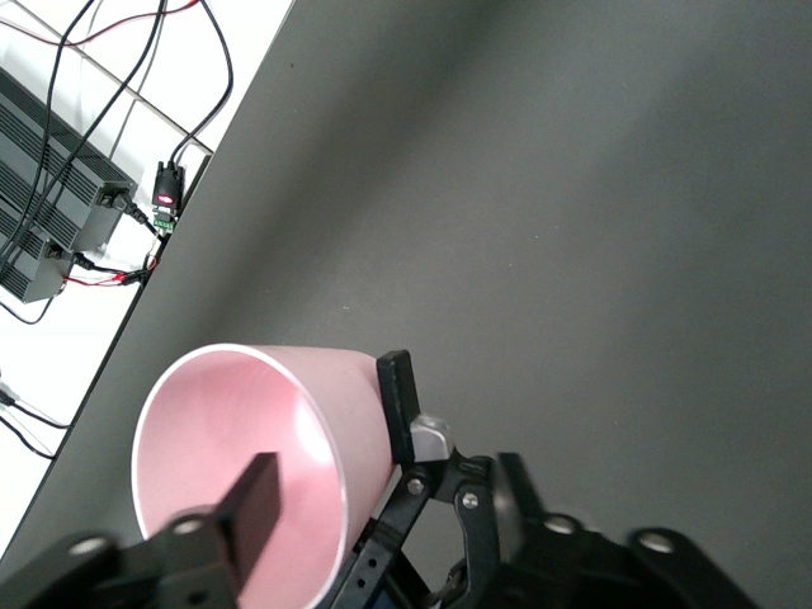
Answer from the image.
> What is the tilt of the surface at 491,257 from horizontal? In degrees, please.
0
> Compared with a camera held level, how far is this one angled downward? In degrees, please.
70
